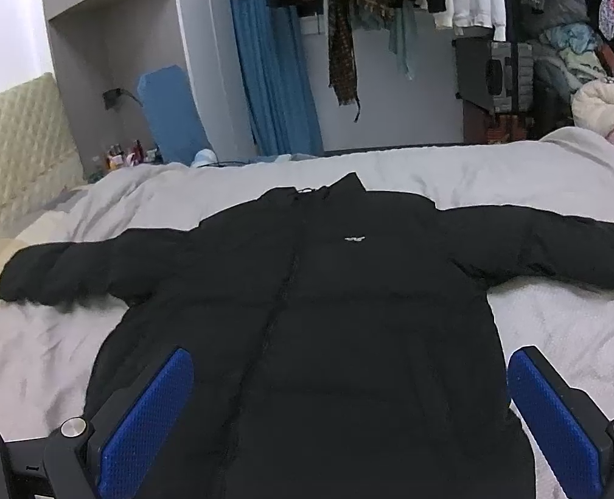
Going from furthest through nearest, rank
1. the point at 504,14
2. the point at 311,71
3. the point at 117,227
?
the point at 311,71, the point at 504,14, the point at 117,227

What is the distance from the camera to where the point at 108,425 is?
0.07 meters

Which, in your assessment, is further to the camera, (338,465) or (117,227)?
(117,227)

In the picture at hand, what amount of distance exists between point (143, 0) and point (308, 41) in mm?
1109

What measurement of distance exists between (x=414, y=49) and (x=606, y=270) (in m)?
1.57

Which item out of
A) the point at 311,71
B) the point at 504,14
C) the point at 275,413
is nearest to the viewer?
the point at 275,413

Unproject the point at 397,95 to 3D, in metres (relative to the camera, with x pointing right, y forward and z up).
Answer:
(0.572, 2.223, 1.002)

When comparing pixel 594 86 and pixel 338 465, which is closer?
pixel 338 465

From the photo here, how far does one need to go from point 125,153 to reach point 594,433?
1855mm

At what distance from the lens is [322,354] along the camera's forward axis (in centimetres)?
40.9

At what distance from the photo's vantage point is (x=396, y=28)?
1.56 metres

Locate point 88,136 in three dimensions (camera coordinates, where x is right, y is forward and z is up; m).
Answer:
(-0.964, 1.371, 0.475)

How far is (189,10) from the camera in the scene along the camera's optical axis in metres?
1.38

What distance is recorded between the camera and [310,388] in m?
0.37

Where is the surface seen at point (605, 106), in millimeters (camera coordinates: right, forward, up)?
(1369, 1228, 668)

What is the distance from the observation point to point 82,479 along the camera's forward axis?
0.06m

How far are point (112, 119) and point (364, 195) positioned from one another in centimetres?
142.8

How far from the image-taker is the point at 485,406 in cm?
30.8

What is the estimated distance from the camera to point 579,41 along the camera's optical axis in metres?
1.31

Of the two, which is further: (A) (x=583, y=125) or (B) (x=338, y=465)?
(A) (x=583, y=125)

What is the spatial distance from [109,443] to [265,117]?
2352mm

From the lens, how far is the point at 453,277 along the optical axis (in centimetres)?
48.5

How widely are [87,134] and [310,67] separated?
141.4 centimetres
